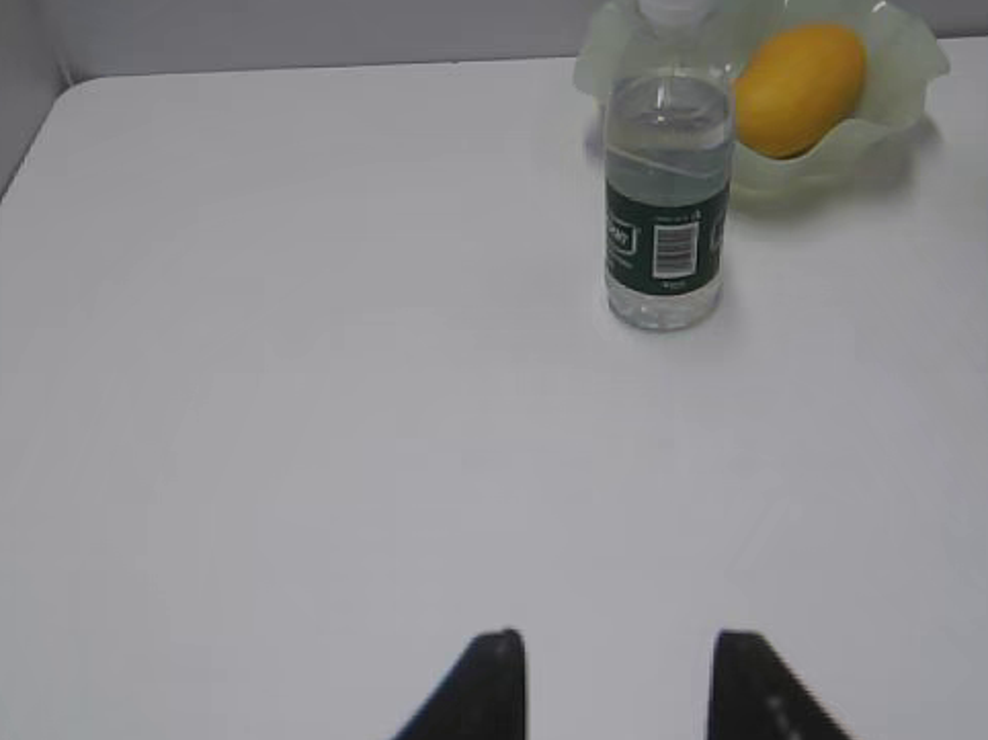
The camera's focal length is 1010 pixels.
[request] The gripper tips — how far from the bottle? In inches, please. Leave out the unit.
[reply] 13.7
